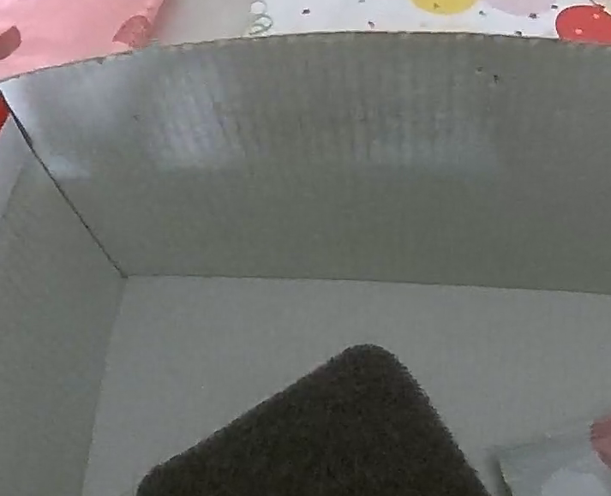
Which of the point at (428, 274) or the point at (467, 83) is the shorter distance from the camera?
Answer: The point at (467, 83).
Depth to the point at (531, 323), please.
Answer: 20.6 cm.
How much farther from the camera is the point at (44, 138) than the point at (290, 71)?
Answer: 2.4 cm.
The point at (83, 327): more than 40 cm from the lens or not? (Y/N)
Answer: N.
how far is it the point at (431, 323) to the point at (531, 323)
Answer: 3.4 cm.
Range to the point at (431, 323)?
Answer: 21.1 cm.
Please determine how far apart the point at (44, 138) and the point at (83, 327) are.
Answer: 6.7 cm.
